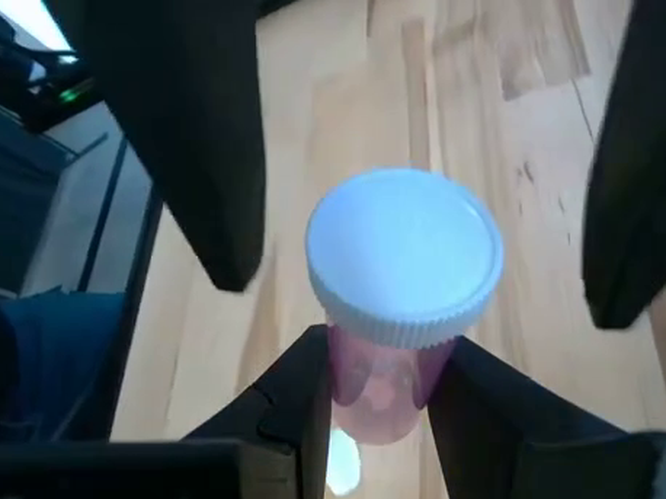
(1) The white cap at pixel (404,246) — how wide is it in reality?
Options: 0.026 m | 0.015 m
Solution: 0.026 m
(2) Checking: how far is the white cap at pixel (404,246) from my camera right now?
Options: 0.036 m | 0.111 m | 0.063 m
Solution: 0.063 m
